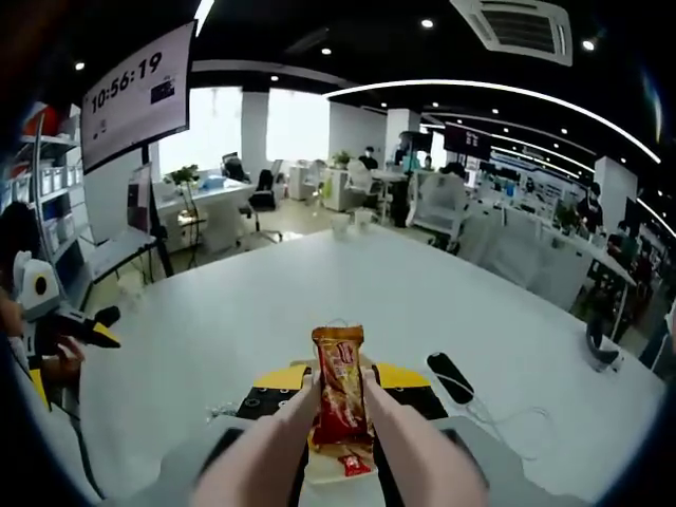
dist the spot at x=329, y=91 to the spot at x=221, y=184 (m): 4.0
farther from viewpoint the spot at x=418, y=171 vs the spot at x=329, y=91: spot at x=329, y=91
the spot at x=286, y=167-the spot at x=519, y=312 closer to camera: spot at x=519, y=312
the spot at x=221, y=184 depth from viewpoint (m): 2.1
